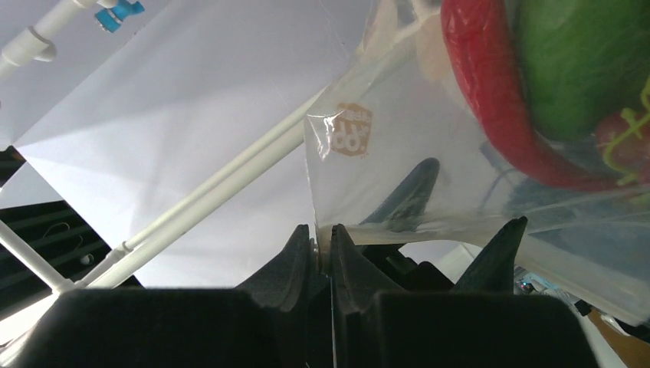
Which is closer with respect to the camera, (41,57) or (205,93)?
(41,57)

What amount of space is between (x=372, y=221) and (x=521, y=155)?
9.6cm

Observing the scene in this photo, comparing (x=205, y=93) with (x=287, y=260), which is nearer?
(x=287, y=260)

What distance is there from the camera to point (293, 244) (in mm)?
117

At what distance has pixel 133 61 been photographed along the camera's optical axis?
81.1 cm

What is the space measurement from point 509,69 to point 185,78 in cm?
80.0

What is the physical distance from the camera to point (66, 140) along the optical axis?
846mm

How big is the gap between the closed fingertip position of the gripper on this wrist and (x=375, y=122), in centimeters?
7.3

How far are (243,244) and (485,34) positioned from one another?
0.806 metres

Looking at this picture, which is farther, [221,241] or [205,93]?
[221,241]

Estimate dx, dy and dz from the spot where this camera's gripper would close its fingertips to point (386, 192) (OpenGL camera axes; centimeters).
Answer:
(3.6, 1.6, -3.8)

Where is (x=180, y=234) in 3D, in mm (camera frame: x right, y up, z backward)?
(-203, -66, -463)

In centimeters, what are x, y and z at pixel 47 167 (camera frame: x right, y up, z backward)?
(-72.7, 5.2, -85.8)

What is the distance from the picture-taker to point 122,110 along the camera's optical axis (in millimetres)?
830

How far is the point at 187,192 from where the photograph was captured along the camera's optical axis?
2.808ft

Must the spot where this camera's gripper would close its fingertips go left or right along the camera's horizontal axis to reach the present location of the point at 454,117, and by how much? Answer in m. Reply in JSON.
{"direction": "right", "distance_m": 0.077}

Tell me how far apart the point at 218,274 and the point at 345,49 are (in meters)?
0.669

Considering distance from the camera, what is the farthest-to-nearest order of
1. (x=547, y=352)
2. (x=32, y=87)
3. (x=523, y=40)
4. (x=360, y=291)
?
(x=32, y=87), (x=523, y=40), (x=360, y=291), (x=547, y=352)

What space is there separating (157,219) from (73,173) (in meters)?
0.254

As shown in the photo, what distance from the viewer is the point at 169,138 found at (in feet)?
2.743

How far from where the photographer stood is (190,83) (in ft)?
2.672

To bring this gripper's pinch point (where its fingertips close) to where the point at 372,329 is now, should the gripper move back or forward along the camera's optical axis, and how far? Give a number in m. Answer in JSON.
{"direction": "back", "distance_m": 0.105}

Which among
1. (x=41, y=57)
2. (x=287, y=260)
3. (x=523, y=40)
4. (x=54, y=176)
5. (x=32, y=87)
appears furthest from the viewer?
(x=54, y=176)

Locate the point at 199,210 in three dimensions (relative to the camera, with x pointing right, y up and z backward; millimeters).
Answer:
(-170, -31, -448)

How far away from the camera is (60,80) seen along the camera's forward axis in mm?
767

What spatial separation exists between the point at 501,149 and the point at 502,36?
0.061m

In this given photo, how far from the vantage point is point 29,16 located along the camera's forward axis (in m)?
0.596
